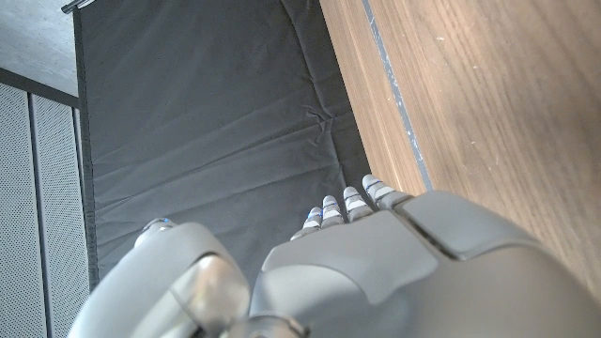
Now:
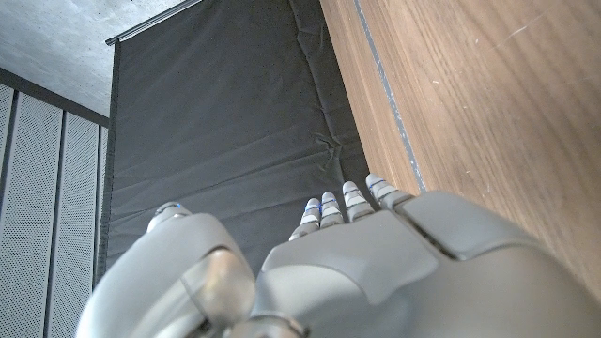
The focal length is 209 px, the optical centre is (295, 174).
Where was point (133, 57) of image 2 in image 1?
[97, 27]
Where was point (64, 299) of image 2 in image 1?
[62, 288]
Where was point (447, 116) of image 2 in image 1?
[452, 80]
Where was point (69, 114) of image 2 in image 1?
[34, 96]
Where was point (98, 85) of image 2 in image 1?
[62, 62]
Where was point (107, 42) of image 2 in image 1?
[64, 10]
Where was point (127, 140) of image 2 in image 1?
[102, 123]
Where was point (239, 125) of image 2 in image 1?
[223, 100]
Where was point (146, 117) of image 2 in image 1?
[120, 96]
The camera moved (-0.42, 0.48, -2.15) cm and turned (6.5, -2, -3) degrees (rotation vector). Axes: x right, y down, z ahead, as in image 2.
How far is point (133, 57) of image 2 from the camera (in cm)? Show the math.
In image 1: (97, 27)
Lens distortion: small, but non-square pixels can throw off triangulation
Depth ~ 82.1 cm
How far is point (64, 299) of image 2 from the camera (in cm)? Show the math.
In image 1: (62, 288)
Lens distortion: small, but non-square pixels can throw off triangulation
Depth ~ 103.4 cm
